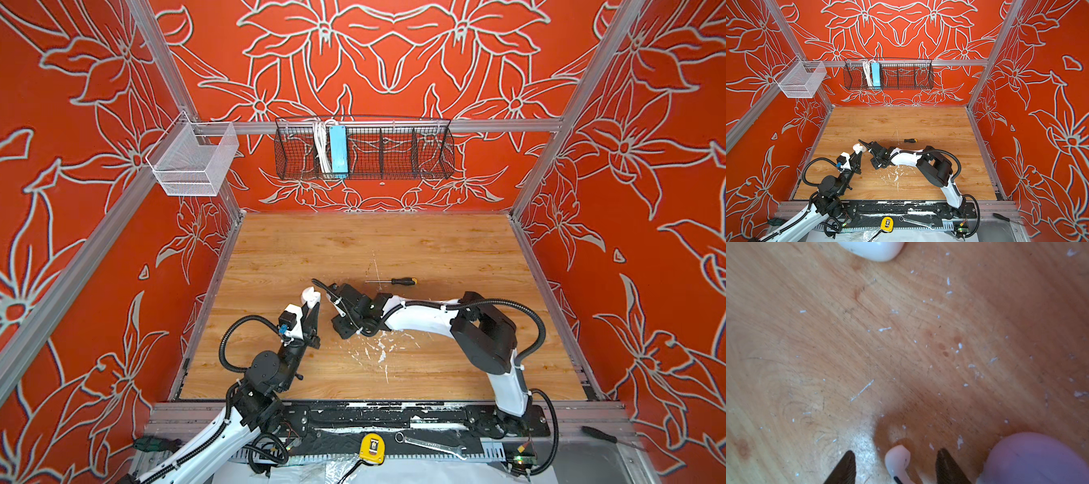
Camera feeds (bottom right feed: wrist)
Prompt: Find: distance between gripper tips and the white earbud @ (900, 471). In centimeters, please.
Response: About 2.0 centimeters

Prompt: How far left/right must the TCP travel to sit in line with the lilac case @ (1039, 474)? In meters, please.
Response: Right 0.071 meters

